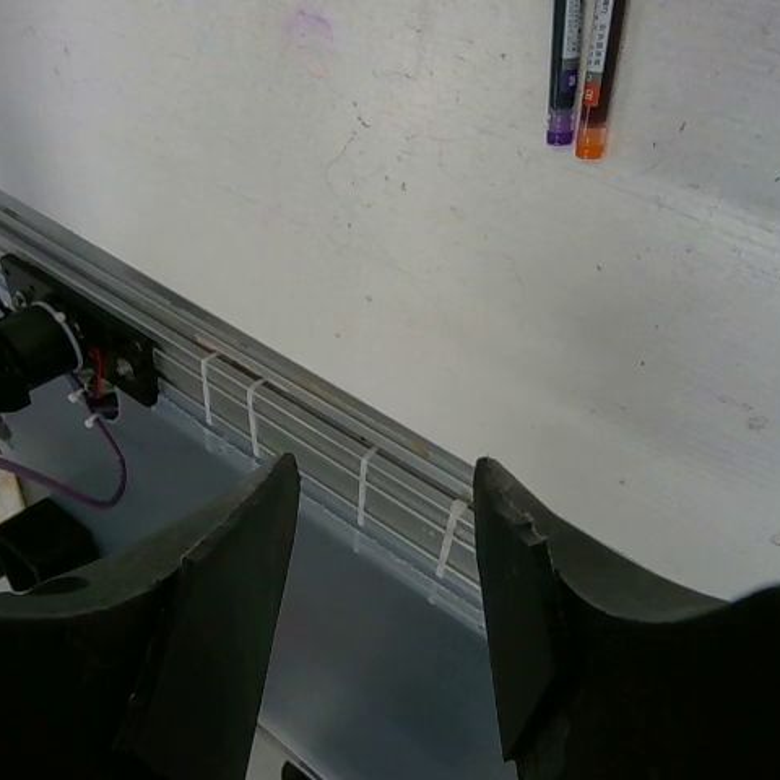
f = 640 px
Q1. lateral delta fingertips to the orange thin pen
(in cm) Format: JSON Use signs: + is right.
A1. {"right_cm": 6.8}

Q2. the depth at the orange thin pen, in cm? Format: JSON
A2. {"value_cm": 20.1}

